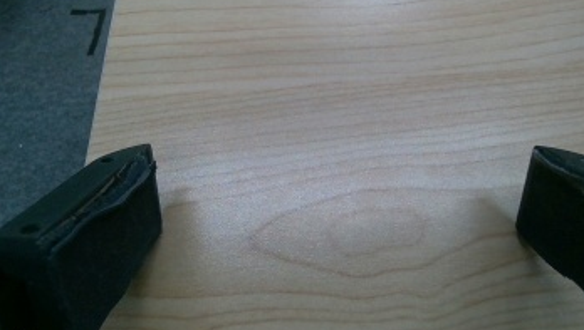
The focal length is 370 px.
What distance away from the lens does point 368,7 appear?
0.131 metres

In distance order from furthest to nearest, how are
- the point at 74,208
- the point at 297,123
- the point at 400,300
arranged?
the point at 297,123
the point at 400,300
the point at 74,208

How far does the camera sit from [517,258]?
0.313 ft

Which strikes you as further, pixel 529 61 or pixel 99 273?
pixel 529 61

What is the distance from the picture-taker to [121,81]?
0.122 metres

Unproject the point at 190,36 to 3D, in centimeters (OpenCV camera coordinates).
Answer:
(-3.6, -4.6, 12.9)

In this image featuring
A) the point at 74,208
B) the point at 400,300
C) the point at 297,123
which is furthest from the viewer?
the point at 297,123

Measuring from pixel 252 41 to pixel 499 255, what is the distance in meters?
0.101

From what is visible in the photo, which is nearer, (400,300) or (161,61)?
(400,300)

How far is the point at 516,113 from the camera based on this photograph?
0.368 feet

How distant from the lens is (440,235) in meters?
0.099

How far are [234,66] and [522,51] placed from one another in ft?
0.325

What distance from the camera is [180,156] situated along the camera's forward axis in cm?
11.1

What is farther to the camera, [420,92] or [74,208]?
[420,92]

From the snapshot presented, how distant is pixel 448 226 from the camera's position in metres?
0.099

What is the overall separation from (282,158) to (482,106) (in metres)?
0.066

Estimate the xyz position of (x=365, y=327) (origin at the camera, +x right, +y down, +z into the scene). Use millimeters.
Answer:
(18, 40, 91)

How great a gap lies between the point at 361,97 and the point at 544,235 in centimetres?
6.2

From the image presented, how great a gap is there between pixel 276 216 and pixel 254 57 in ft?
0.185

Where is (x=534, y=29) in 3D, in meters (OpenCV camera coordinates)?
(0.086, -0.048, 0.125)

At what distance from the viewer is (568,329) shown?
8.9 cm

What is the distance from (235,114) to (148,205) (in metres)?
0.044

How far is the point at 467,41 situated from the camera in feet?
0.406
